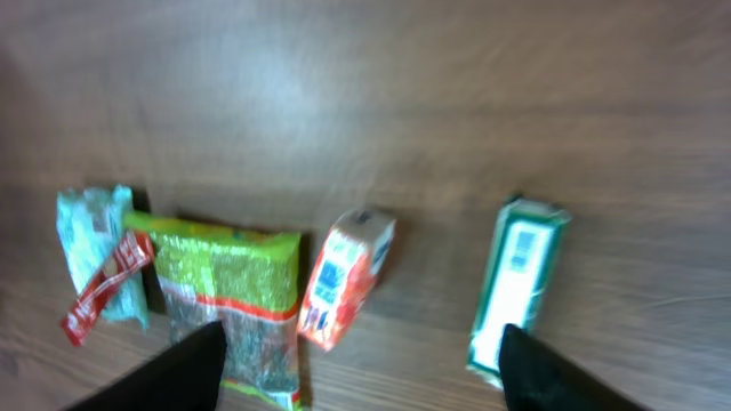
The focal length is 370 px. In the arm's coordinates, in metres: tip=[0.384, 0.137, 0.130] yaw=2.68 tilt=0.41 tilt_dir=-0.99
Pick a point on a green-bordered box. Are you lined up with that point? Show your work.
Green-bordered box: at (531, 220)
Spot straight below the gripper: (444, 215)
Error right in the picture ≈ 0.045 m
Error up in the picture ≈ 0.010 m
Picture right, in the arm's axes = (cos(yaw), sin(yaw)) = (cos(2.68), sin(2.68)) = (-0.895, 0.445)
Picture up, in the arm's axes = (-sin(yaw), cos(yaw)) = (-0.445, -0.895)
Move = error right · picture right + error up · picture up = 0.045 · (-0.895, 0.445) + 0.010 · (-0.445, -0.895) = (-0.045, 0.011) m
Target = tip + move = (0.384, 0.137) + (-0.045, 0.011) = (0.339, 0.148) m
Distance to move = √((-0.045)² + 0.011²) = 0.046 m
Lined up (within 0.02 m)? 0.046 ≥ 0.02, so no
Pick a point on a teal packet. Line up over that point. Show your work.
Teal packet: at (93, 210)
Spot straight below the gripper: (444, 215)
Error right in the picture ≈ -0.286 m
Error up in the picture ≈ -0.020 m
Picture right, in the arm's axes = (cos(yaw), sin(yaw)) = (cos(2.68), sin(2.68)) = (-0.895, 0.445)
Picture up, in the arm's axes = (-sin(yaw), cos(yaw)) = (-0.445, -0.895)
Move = error right · picture right + error up · picture up = -0.286 · (-0.895, 0.445) + (-0.020) · (-0.445, -0.895) = (0.265, -0.109) m
Target = tip + move = (0.384, 0.137) + (0.265, -0.109) = (0.649, 0.028) m
Distance to move = √(0.265² + (-0.109)²) = 0.287 m
Lined up to begin with (within 0.02 m)? 0.287 ≥ 0.02, so no
